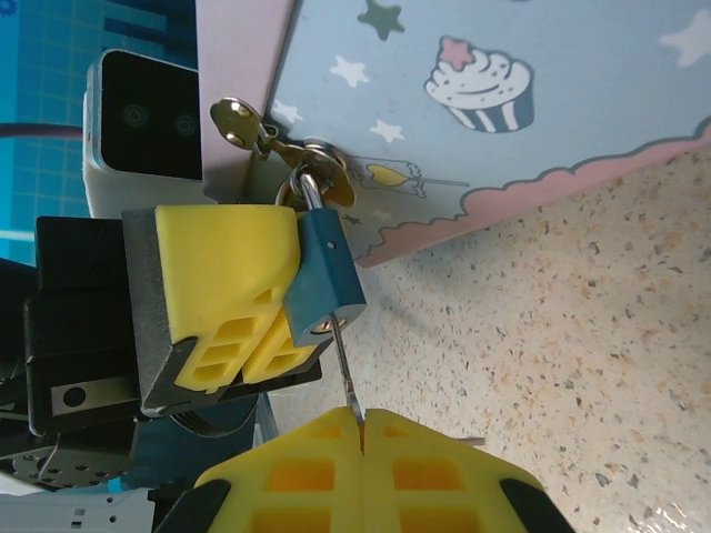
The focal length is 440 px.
Out of point (47, 330) and point (660, 335), the one further from the camera is point (47, 330).
Out of point (42, 458) and point (271, 240), the one further from the camera is point (42, 458).
Out of point (456, 332) and point (309, 311), the one further from the camera is point (456, 332).
